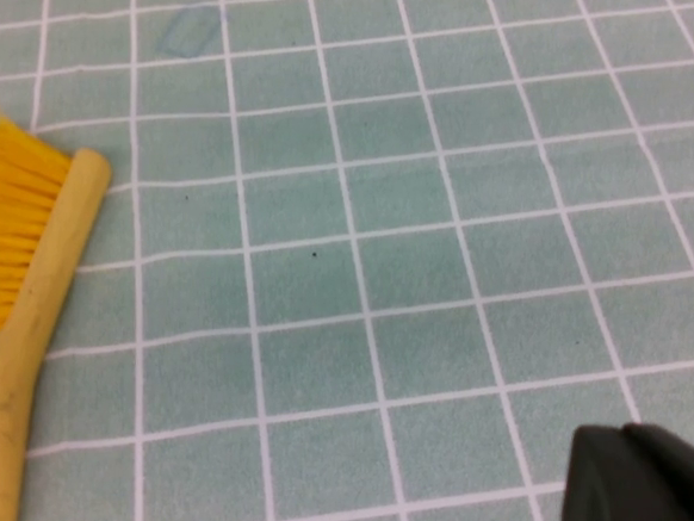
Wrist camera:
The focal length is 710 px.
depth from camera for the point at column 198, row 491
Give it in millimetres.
272 mm
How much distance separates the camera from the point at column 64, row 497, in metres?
0.269 m
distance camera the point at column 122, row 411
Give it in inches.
11.3 in
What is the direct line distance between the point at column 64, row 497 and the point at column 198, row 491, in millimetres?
50 mm
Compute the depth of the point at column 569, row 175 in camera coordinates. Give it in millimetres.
356 mm
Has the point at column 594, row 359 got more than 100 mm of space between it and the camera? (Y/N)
Y
